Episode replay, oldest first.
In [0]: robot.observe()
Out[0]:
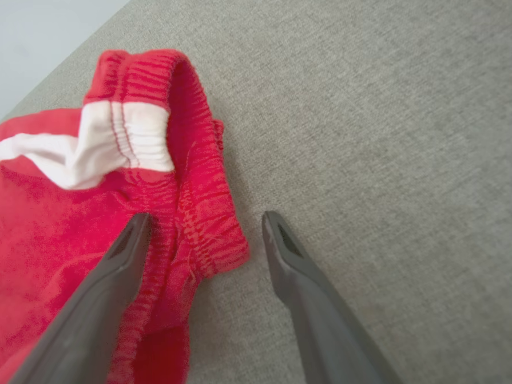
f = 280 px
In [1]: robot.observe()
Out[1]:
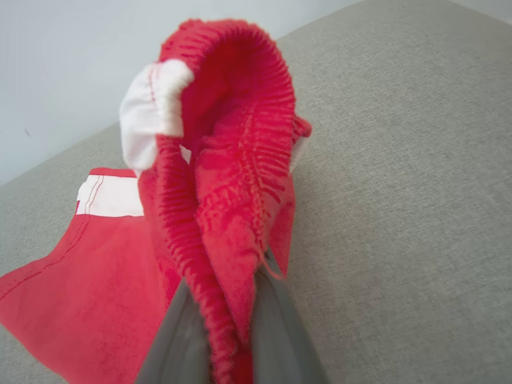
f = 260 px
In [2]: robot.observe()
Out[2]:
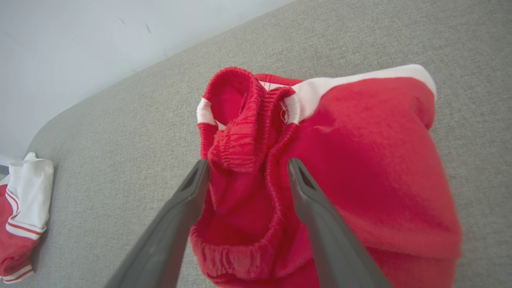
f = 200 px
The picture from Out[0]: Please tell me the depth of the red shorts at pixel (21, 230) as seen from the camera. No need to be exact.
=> Around 12 cm.
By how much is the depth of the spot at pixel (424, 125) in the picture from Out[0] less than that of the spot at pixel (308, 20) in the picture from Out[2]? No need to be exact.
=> 7 cm.
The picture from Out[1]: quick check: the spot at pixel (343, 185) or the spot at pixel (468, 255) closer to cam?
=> The spot at pixel (468, 255).
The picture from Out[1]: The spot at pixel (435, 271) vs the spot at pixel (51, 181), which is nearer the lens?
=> The spot at pixel (435, 271).
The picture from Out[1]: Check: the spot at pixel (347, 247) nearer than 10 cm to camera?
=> No.
